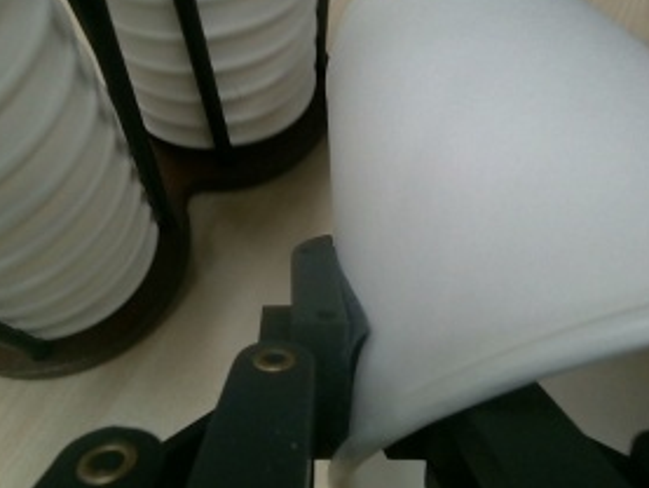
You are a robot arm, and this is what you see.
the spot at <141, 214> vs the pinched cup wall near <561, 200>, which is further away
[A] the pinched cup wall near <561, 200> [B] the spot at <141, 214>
[B]
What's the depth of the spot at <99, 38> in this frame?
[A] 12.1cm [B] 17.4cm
[A]
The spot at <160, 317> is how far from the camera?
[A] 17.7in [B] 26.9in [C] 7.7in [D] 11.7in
[C]
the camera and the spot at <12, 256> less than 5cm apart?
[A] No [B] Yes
[A]
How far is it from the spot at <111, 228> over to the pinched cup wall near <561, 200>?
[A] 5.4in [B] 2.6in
[A]
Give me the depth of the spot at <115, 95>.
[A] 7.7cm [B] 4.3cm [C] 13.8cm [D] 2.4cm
[C]
